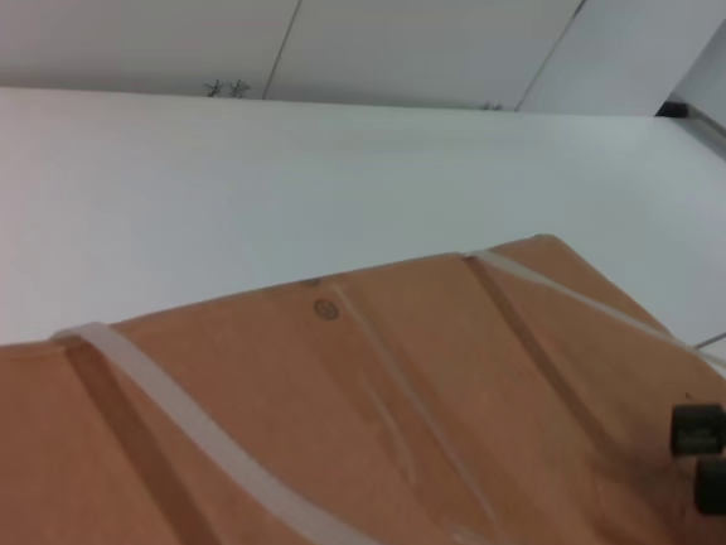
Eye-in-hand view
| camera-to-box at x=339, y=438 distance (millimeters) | 355 |
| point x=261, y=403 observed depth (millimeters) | 353 |
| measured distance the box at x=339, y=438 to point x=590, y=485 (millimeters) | 136 |
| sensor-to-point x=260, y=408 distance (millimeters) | 351 |
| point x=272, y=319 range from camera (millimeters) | 398 |
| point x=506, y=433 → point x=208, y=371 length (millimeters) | 157 |
